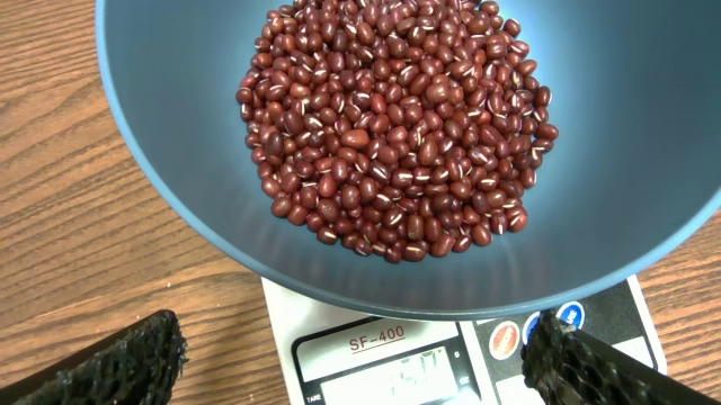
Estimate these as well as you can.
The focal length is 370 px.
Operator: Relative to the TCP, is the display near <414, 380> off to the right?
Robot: yes
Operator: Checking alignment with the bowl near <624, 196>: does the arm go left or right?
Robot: That's right.
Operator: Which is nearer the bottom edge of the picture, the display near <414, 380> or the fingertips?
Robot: The display near <414, 380> is closer to the bottom edge than the fingertips.
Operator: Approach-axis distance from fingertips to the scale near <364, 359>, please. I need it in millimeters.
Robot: Approx. 33 mm.
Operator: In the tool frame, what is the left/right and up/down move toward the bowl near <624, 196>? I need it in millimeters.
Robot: To center the bowl near <624, 196> on the tool axis, the gripper moves 73 mm to the right and 30 mm up.
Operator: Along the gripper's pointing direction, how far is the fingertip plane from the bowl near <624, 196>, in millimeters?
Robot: About 20 mm, forward only.
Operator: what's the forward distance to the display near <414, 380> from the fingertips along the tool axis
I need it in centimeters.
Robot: 2.9 cm.
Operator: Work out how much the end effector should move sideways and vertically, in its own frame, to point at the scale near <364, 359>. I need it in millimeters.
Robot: You'd move 2 mm to the right and 48 mm down.
